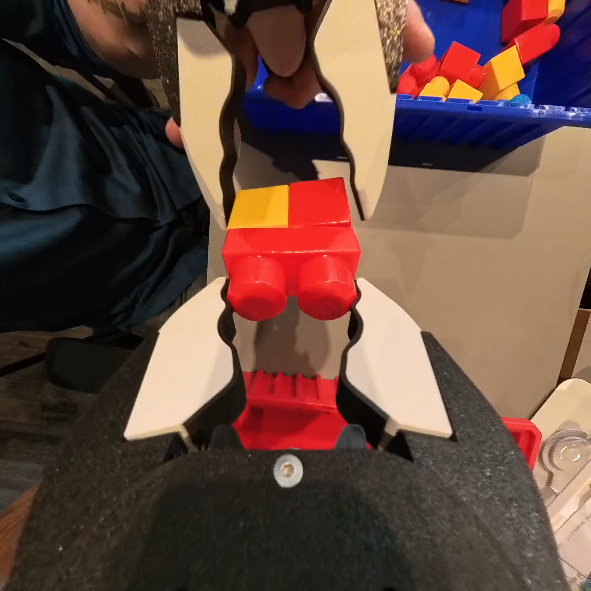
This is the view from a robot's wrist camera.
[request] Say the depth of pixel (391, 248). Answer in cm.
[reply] Pixel (391, 248) sits about 37.8 cm away.
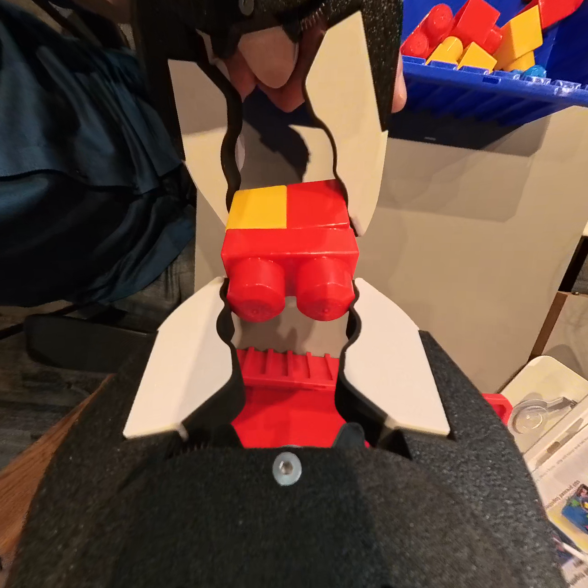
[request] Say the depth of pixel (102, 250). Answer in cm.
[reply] Pixel (102, 250) sits about 39.6 cm away.
